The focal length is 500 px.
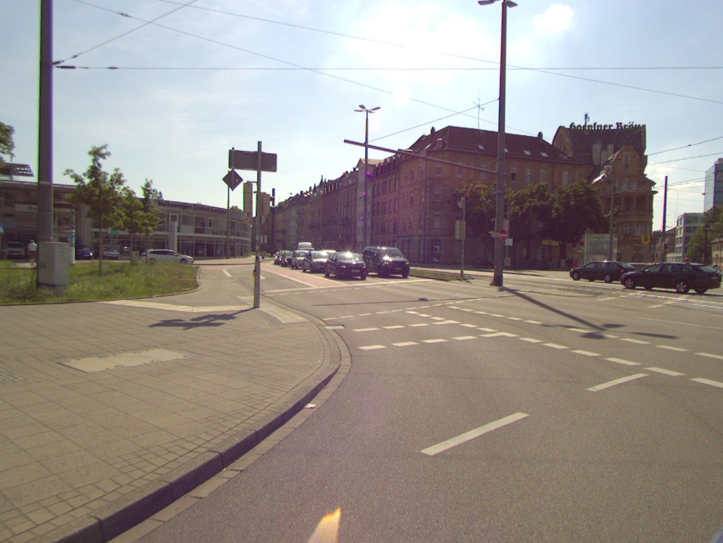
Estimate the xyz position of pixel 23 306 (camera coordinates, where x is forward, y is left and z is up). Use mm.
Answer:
(11124, 7654, -766)

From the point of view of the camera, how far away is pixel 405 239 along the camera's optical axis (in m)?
77.4

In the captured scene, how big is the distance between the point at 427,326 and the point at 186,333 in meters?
5.01

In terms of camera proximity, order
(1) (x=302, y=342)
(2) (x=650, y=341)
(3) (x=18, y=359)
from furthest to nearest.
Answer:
(2) (x=650, y=341) > (1) (x=302, y=342) > (3) (x=18, y=359)

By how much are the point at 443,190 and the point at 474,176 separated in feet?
16.8

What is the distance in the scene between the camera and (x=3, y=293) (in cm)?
1227

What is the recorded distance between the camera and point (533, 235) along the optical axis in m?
64.3

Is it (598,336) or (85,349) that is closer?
(85,349)

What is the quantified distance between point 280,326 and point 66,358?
14.2 ft

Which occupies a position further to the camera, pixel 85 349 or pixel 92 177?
pixel 92 177

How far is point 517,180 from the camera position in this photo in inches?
2853

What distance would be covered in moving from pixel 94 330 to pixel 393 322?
6.16 m

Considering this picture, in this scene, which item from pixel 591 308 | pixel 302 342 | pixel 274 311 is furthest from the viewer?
pixel 591 308

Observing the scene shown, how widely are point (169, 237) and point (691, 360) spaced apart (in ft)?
203

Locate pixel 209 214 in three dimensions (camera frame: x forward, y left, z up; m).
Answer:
(71.31, 21.99, 7.89)

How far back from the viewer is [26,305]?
37.6 feet

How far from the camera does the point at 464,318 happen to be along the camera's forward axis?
40.2 feet

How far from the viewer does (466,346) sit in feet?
27.8

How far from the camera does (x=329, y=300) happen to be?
16616 mm

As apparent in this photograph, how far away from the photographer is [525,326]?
11019mm

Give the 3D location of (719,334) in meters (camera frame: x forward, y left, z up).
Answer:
(10.13, -7.18, -1.20)

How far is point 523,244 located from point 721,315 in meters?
61.4

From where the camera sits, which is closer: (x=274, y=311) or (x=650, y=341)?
(x=650, y=341)
